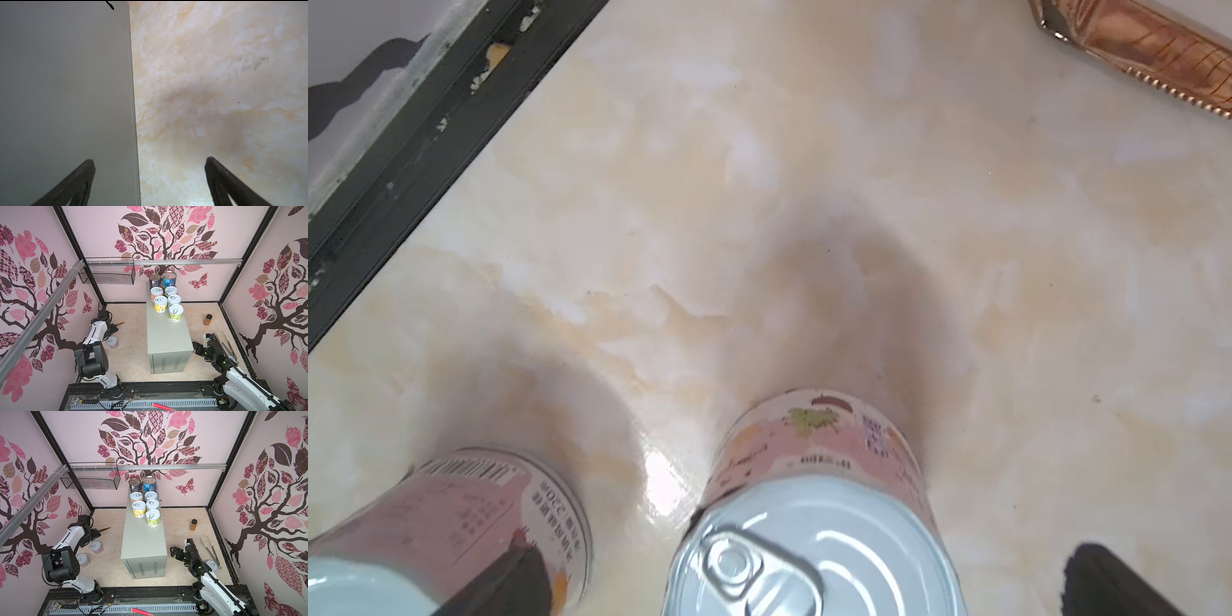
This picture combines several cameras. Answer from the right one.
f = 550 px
The copper knife located at column 1092, row 0: how far in front of the fingers, along the direction the hand points? Round it. Write numbers in words. -> Thirteen centimetres.
How far should you strafe to line up with the copper knife located at column 1092, row 0? Round it. Write numbers in words. -> Right nine centimetres.
Given the wrist camera frame, should the end effector be moved up or down to point directly at the copper knife located at column 1092, row 0? -> Up.
